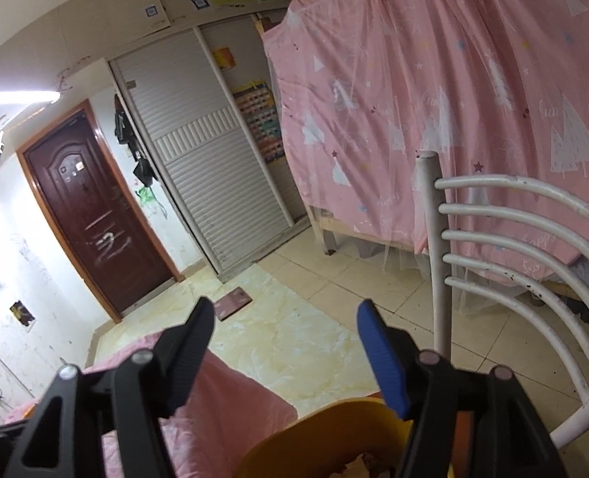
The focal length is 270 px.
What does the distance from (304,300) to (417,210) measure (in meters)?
0.845

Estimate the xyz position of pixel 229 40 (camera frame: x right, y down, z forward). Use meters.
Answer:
(-0.537, -1.683, 1.810)

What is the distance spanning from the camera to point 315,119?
4.296ft

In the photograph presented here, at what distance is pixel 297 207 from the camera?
2412 millimetres

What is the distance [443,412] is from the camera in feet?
0.171

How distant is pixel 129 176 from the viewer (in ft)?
7.024

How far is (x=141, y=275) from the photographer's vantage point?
2.432 m

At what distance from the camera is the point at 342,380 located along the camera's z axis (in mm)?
994

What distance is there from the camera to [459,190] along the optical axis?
82.4 cm

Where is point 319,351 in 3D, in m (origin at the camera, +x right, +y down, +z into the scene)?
(0.117, 0.522, 1.188)

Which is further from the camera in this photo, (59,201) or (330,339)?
(59,201)

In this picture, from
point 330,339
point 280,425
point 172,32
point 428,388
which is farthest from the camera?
point 172,32

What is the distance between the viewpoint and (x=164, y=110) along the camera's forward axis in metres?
1.679

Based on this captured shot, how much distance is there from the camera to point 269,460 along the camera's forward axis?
262 mm

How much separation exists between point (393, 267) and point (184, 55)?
2.096 meters

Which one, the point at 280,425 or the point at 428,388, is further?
the point at 280,425

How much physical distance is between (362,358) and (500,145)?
977mm

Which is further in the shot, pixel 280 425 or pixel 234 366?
pixel 234 366

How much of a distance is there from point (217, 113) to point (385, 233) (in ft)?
5.001

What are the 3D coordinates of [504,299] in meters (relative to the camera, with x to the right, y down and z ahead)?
(0.254, 0.072, 0.251)

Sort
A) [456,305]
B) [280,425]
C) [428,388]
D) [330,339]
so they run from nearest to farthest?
[428,388], [280,425], [456,305], [330,339]

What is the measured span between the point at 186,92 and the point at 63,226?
1.740 metres

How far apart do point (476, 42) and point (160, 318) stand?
2.627 metres
